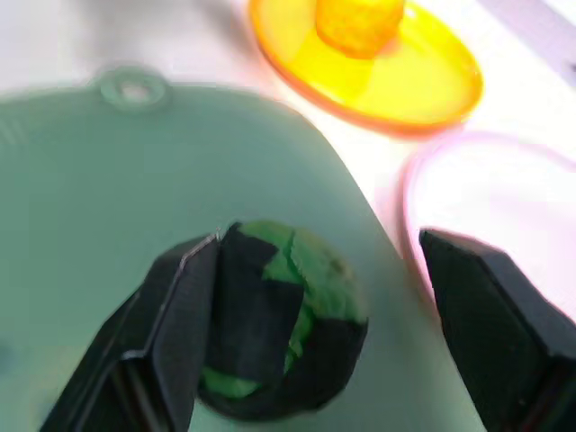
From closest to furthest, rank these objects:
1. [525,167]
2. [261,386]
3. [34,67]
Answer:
[261,386] < [34,67] < [525,167]

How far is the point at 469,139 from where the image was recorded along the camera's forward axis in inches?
10.22

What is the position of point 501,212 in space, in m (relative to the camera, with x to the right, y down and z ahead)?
(0.142, -0.002, 0.229)

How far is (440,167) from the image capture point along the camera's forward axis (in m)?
0.236

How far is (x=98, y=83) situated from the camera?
0.198 meters

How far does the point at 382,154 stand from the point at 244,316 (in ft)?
0.573

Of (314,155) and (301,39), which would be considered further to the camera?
(301,39)

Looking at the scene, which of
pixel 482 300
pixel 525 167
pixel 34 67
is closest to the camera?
pixel 482 300

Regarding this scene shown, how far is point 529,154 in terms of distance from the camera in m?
0.265

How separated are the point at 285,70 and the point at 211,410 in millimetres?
213

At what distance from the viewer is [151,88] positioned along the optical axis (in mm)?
207

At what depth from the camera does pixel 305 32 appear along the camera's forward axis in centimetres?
28.7

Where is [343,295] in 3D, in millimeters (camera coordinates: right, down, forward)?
(17, 23, 100)

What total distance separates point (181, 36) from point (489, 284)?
251mm

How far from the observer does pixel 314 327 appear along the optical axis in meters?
0.096

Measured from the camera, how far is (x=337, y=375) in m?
0.097

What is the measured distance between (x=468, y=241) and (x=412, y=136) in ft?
0.603

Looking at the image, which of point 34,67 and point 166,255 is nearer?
point 166,255

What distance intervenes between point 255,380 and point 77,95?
17.9 centimetres

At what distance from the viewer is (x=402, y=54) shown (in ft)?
1.014

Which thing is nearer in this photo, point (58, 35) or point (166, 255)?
point (166, 255)

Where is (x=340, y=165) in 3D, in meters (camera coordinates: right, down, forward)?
(0.035, -0.031, 0.217)

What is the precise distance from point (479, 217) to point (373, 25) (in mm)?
173
